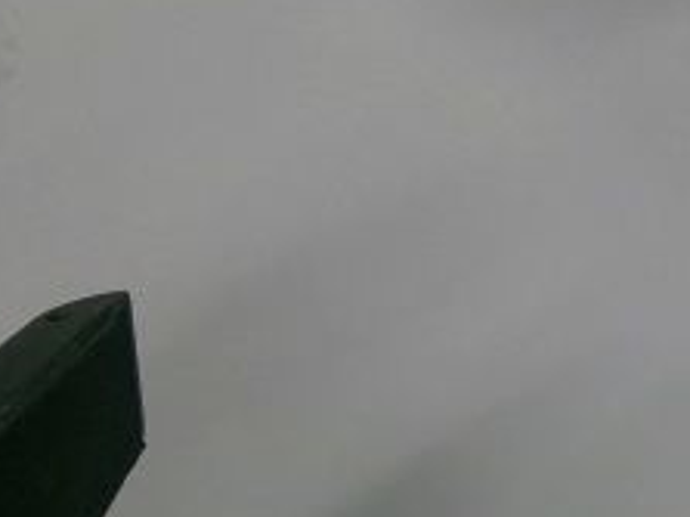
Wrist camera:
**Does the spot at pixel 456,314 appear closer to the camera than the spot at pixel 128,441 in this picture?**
no

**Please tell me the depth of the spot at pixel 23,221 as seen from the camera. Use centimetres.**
21.2

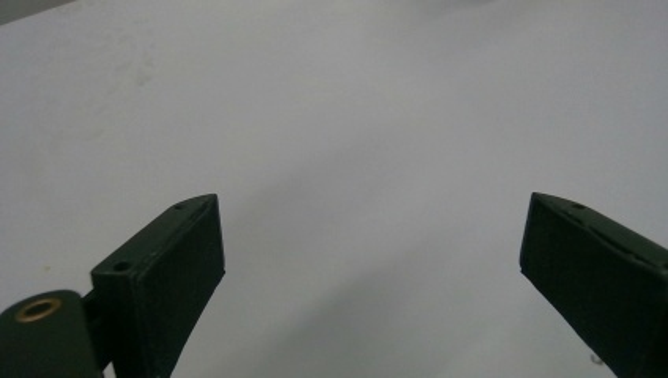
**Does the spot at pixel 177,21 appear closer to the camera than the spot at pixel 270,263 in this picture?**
no

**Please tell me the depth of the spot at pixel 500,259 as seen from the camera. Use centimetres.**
14.7

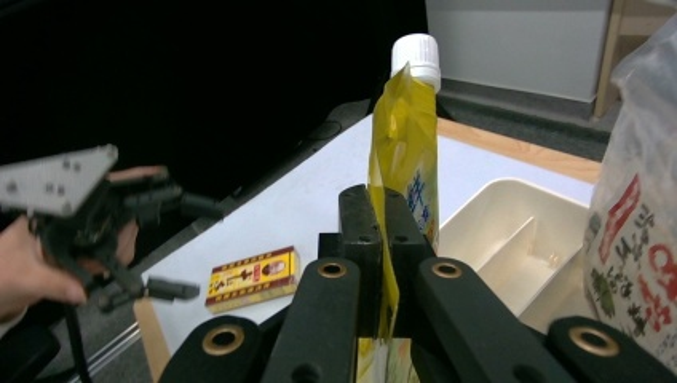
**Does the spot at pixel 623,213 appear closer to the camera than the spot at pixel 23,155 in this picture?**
yes

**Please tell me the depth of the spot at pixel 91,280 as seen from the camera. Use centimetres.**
26.2

